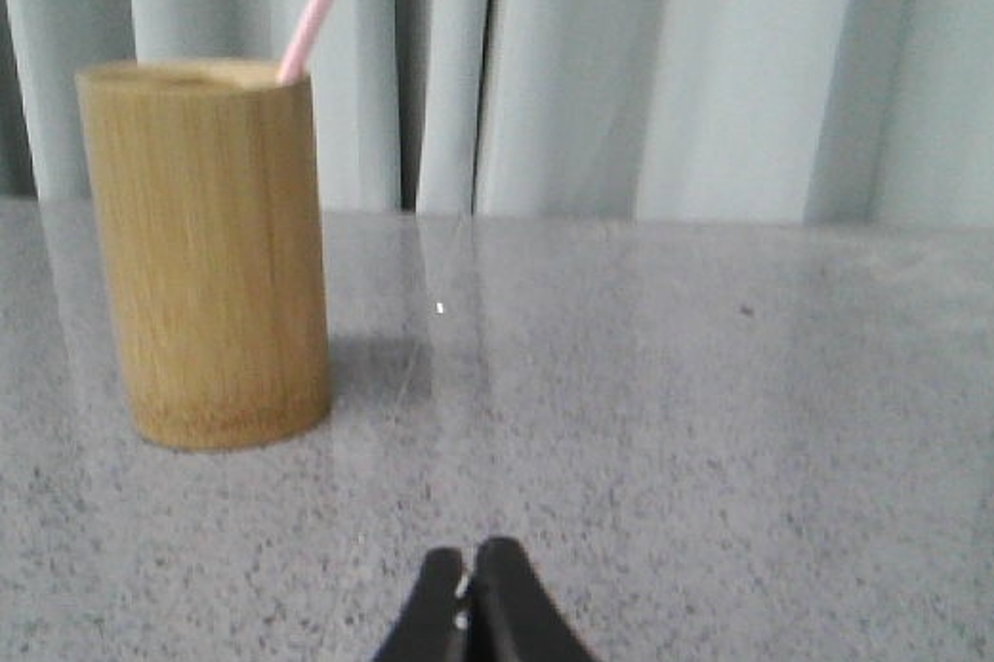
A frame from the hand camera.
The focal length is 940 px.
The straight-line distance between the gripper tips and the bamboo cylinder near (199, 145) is 22.9 cm.
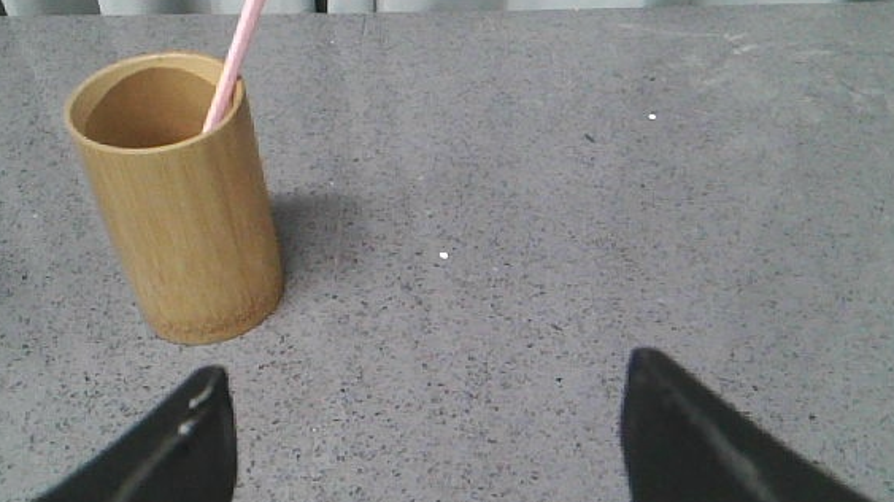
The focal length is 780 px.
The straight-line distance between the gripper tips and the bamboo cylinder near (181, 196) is 25.1 cm.
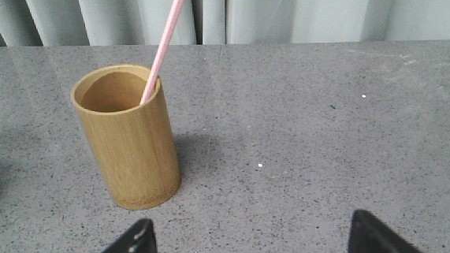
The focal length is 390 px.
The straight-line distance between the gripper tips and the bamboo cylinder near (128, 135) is 25.0 cm.
